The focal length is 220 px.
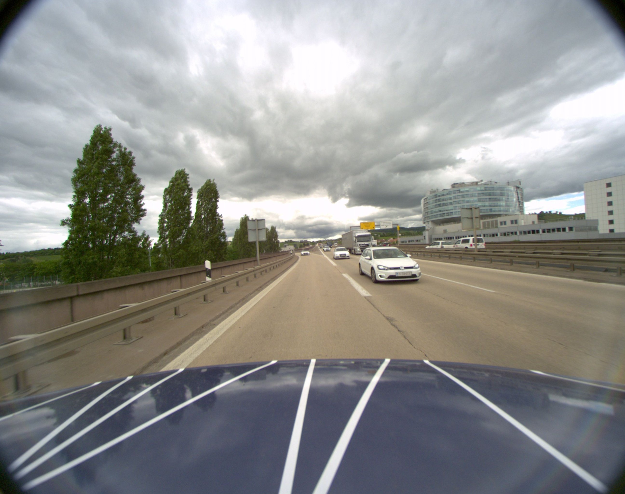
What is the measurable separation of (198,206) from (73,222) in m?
21.2

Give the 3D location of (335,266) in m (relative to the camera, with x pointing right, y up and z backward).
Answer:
(1.76, -1.36, -17.81)

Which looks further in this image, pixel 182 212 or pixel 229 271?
pixel 182 212

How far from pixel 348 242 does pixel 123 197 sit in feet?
105

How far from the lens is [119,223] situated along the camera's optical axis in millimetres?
16856

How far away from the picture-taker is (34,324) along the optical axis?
3.27 meters

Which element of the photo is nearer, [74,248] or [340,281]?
[340,281]

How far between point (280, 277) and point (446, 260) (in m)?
12.3

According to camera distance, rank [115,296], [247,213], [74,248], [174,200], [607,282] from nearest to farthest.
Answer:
[115,296] < [607,282] < [74,248] < [174,200] < [247,213]

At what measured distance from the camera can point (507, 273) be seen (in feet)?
33.2

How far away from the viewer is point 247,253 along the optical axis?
73452mm

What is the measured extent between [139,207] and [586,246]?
3844 centimetres

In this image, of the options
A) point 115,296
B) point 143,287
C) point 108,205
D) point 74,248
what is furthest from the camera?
point 108,205

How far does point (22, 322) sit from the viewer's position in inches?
124

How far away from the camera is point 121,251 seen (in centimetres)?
1569

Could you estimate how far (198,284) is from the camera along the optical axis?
25.6 ft

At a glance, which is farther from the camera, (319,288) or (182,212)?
(182,212)

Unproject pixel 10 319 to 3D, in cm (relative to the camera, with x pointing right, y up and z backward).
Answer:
(-409, -94, -296)

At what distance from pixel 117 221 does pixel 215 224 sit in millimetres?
20130

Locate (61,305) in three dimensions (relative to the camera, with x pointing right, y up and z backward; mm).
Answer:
(-4077, -906, -3547)

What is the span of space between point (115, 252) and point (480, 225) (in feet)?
86.4

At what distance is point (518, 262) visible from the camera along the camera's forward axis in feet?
38.2

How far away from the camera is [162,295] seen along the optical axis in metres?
6.00
